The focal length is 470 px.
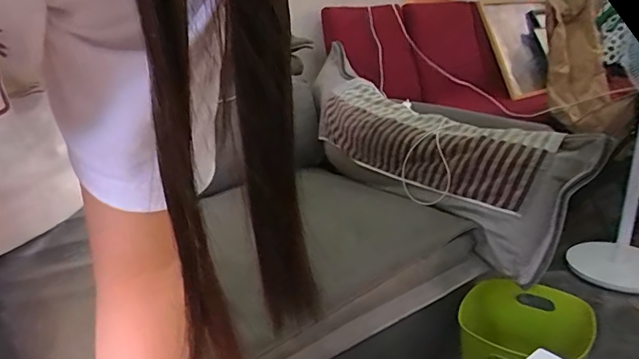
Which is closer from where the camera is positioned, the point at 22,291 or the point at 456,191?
the point at 22,291

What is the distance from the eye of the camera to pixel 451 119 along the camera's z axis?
4.309 feet

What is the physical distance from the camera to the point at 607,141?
1.05 meters

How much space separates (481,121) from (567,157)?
0.744 ft

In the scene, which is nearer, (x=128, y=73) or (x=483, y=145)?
(x=128, y=73)

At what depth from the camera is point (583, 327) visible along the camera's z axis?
99.7 centimetres

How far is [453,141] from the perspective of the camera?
115.7 cm

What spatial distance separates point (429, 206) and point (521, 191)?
0.728 ft

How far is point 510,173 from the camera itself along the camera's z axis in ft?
3.64

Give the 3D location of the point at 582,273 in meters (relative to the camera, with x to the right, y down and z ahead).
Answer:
(0.897, 0.320, 1.593)

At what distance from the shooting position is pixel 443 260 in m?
1.00

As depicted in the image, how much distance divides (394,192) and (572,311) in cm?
49.0

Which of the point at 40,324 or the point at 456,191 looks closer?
the point at 40,324

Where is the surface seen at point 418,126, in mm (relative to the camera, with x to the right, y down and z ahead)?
(284, -152, 1340)

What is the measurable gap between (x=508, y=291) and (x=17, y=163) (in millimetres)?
1087

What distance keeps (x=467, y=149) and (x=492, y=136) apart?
7.2 cm

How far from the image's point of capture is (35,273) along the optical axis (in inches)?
14.73

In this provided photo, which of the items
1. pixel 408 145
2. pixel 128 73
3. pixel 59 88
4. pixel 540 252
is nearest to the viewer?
pixel 128 73

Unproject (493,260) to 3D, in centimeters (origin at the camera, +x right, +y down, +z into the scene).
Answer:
(40.3, 18.7, 108.3)

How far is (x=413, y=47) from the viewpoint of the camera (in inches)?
81.59

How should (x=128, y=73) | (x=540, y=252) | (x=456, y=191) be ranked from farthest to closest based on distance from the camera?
(x=456, y=191) → (x=540, y=252) → (x=128, y=73)

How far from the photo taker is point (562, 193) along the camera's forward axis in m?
0.95

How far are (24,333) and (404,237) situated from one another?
82.2cm
